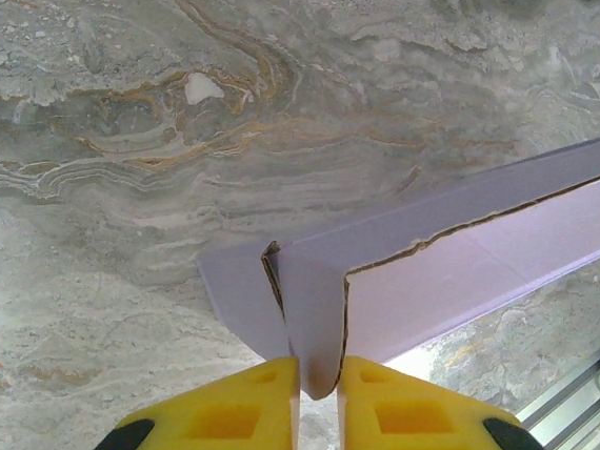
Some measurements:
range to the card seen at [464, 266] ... 115 millimeters
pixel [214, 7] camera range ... 245 millimeters
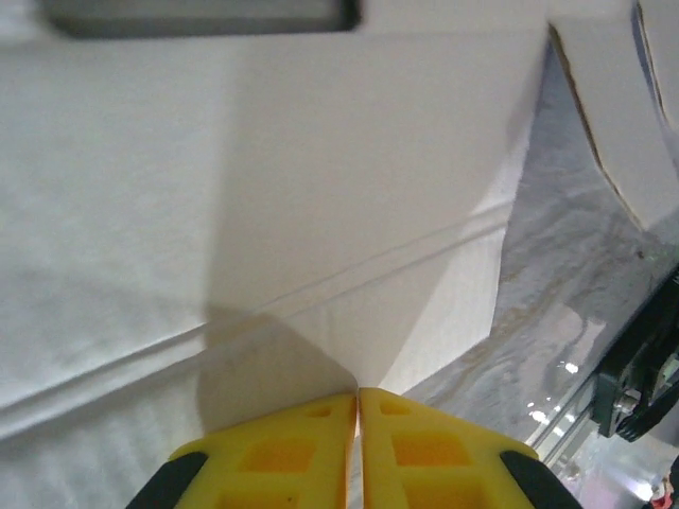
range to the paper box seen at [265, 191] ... 64 millimeters
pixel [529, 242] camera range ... 121 millimeters
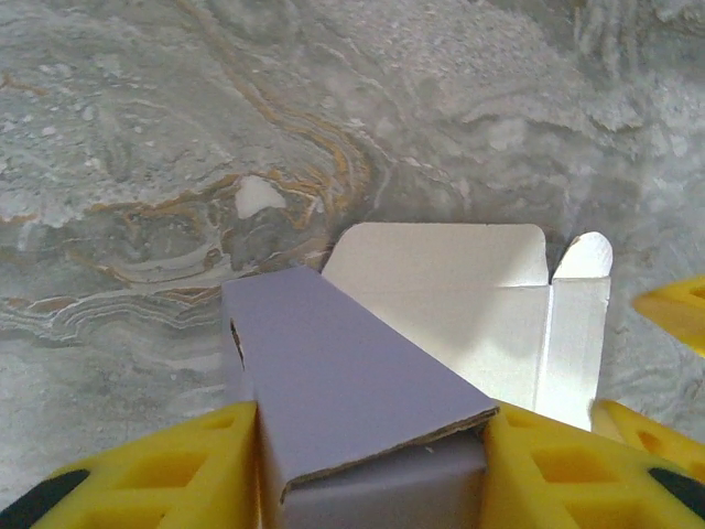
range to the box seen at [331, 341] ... 112 millimeters
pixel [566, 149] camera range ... 239 millimeters
